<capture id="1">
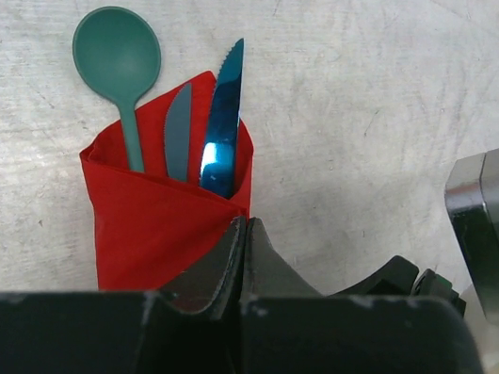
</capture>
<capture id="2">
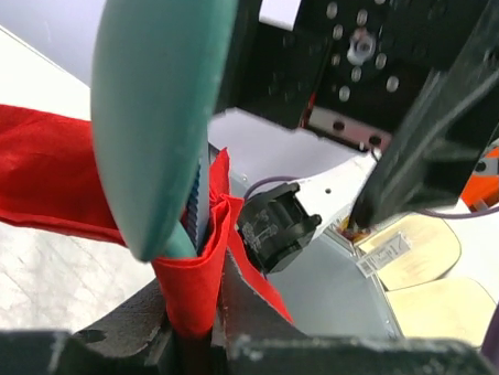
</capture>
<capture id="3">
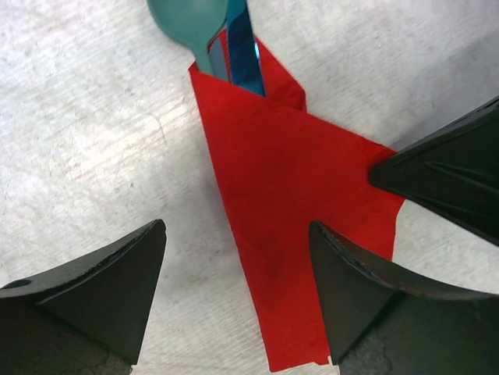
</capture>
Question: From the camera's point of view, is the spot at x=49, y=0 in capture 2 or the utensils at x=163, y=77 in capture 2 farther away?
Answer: The spot at x=49, y=0 in capture 2 is further.

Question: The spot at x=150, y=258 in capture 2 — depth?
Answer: Its depth is about 0.070 metres.

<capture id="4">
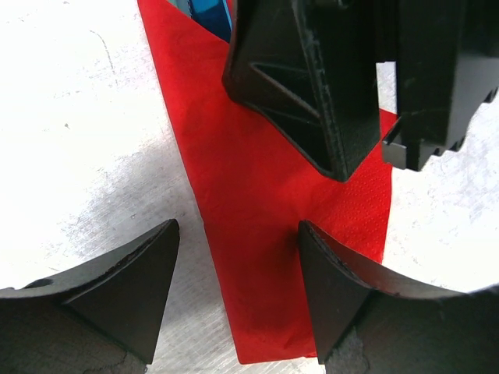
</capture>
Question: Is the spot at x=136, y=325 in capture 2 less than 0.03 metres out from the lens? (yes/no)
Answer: no

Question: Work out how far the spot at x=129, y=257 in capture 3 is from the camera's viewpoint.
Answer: Somewhere near 0.105 metres.

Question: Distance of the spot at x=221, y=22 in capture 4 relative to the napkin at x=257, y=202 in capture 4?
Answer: approx 0.089 metres

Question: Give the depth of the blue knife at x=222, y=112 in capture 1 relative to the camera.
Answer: It's roughly 0.212 metres from the lens.

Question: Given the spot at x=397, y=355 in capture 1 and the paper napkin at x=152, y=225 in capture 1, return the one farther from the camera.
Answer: The paper napkin at x=152, y=225 in capture 1.

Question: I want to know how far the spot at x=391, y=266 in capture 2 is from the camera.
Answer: The depth is 2.521 metres.

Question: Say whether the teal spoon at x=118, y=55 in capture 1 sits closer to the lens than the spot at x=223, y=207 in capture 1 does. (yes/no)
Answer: no

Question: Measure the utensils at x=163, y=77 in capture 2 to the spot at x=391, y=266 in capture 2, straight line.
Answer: The distance is about 2.638 metres.

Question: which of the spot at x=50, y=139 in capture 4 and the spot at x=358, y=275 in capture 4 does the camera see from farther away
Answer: The spot at x=50, y=139 in capture 4 is the more distant one.

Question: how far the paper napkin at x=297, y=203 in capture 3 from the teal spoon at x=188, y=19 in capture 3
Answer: 0.119 metres

